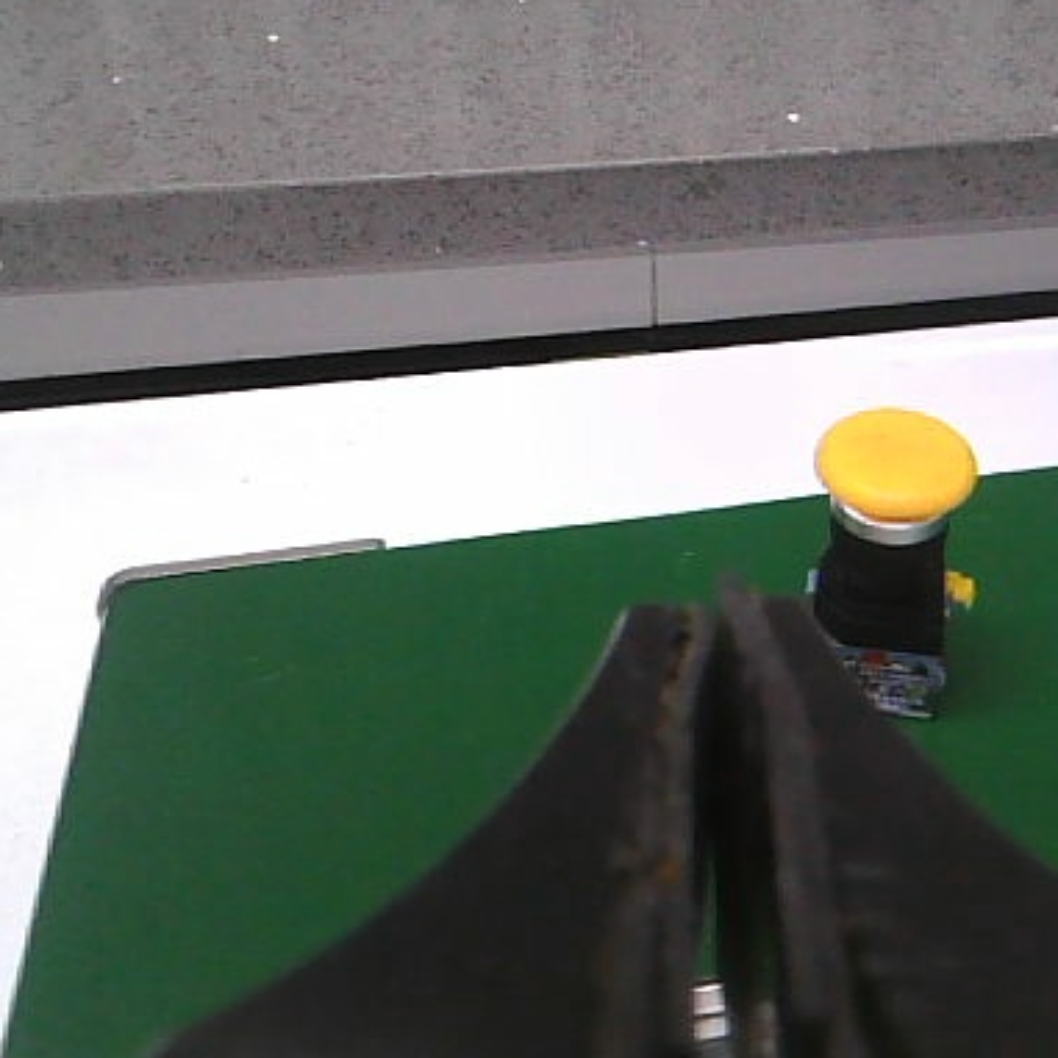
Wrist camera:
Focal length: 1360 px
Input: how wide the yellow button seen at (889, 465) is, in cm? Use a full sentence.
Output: To grasp the yellow button seen at (889, 465), the gripper must open about 3.5 centimeters.
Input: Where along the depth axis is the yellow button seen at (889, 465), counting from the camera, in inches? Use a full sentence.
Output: The camera sees the yellow button seen at (889, 465) at a depth of 11.9 inches.
